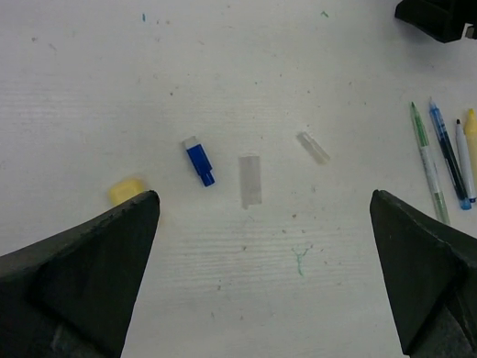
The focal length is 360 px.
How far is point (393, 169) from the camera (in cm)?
35.0
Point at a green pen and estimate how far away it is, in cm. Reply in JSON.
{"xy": [439, 202], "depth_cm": 36.5}
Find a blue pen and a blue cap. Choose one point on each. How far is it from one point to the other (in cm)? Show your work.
Blue pen: at (435, 114), depth ≈ 36.8 cm
Blue cap: at (196, 153), depth ≈ 27.6 cm
Difference in the image plane ≈ 22.5 cm
Depth difference = 36.8 - 27.6 = 9.2 cm
Distance = √(difference in the image plane² + depth difference²) = √(22.5² + 9.2²) = 24.3 cm
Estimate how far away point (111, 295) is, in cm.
10.6
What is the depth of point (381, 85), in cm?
35.2
